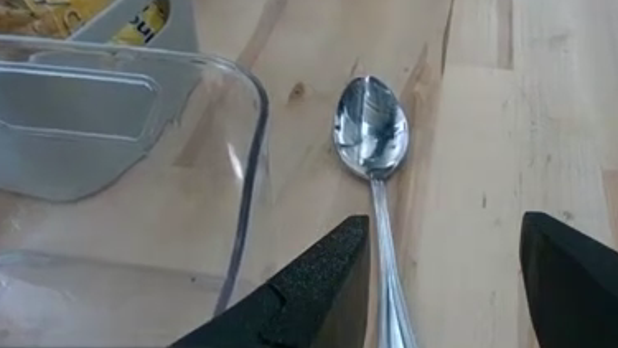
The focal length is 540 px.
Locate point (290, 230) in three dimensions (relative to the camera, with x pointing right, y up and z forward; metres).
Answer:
(-0.007, -0.025, 0.251)

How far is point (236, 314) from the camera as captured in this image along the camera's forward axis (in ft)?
0.227

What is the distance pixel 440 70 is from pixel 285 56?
3.91 inches

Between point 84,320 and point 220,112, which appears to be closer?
point 84,320

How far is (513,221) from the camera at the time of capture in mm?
238

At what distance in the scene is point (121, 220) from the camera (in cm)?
26.7

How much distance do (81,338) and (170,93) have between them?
0.138 meters

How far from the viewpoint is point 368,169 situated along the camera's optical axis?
260mm

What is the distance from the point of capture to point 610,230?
0.227 metres

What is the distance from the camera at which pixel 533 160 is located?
26.2cm

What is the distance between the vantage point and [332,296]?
0.072 meters

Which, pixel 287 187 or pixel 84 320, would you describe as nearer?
pixel 84 320

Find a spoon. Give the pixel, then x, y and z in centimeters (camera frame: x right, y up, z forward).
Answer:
(373, 154), at (3.2, 1.0, 26.2)

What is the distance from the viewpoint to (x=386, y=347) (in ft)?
0.671

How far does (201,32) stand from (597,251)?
0.336 meters

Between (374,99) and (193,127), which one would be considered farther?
(193,127)

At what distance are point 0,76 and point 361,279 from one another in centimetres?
18.2

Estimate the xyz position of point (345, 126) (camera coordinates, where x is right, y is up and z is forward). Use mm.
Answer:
(19, 24, 272)
